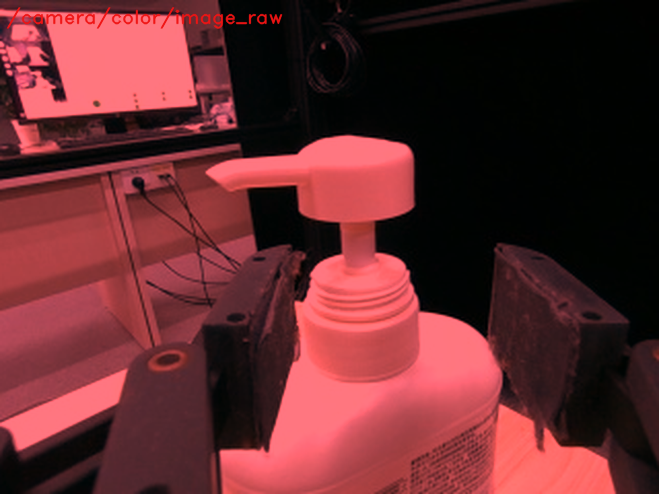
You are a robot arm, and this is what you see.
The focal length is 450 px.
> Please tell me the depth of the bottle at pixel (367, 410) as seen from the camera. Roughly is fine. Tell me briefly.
Somewhere near 12 cm.
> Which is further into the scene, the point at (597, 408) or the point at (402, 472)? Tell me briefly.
It would be the point at (402, 472).
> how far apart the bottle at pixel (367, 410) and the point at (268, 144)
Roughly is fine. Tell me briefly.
Estimated: 127 cm.
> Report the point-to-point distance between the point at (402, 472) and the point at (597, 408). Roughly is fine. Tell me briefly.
Somewhere around 7 cm.
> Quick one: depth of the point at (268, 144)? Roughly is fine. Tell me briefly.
Close to 133 cm.
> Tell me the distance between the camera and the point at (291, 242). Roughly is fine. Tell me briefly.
The point at (291, 242) sits about 149 cm away.
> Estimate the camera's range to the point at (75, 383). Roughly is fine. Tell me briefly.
That's 158 cm.
